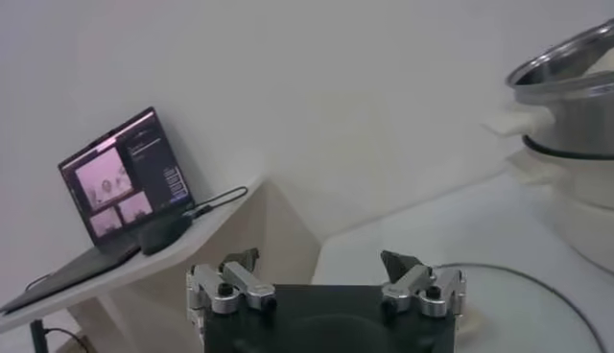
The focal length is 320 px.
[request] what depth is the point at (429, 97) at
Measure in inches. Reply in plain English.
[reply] The point at (429, 97) lies at roughly 24.3 in from the camera.
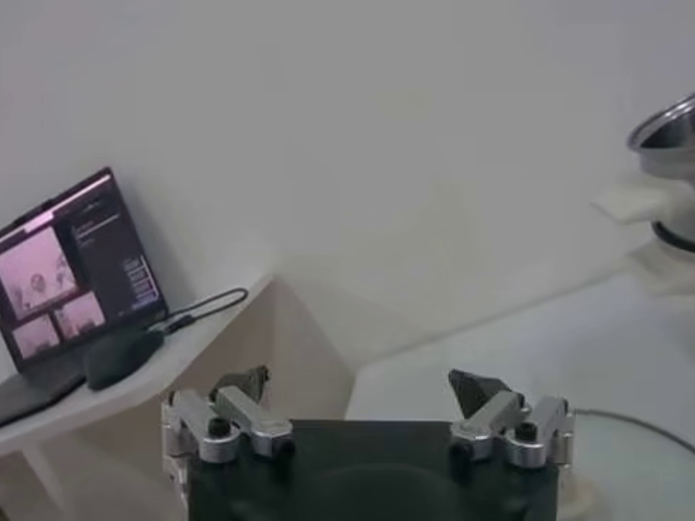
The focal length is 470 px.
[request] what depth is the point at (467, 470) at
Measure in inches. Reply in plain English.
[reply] The point at (467, 470) lies at roughly 5.5 in from the camera.
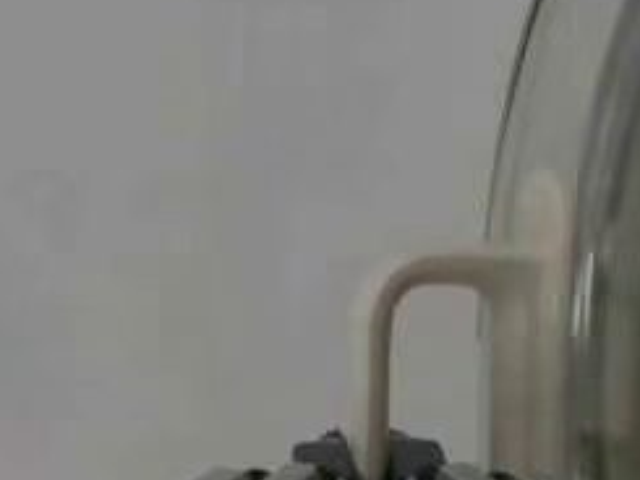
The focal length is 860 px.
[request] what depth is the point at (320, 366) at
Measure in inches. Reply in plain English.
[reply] The point at (320, 366) lies at roughly 19.8 in from the camera.
